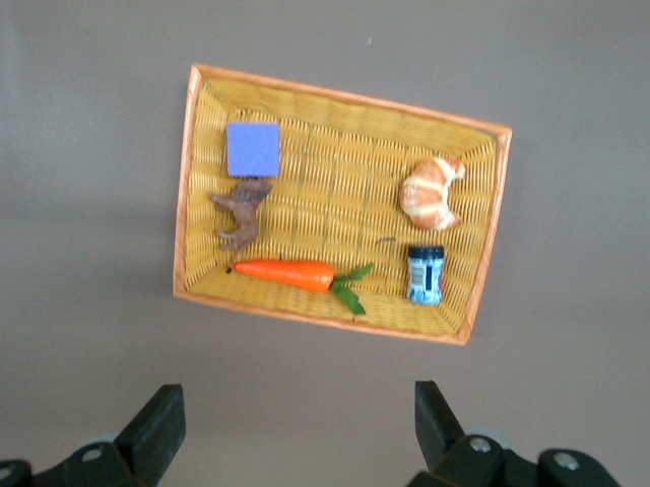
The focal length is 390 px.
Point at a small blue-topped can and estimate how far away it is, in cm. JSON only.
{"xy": [425, 259], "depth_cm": 51.8}
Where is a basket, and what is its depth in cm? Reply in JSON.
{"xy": [350, 147], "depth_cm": 52.9}
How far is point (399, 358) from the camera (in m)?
0.582
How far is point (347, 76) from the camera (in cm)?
51.5
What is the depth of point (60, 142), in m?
0.515
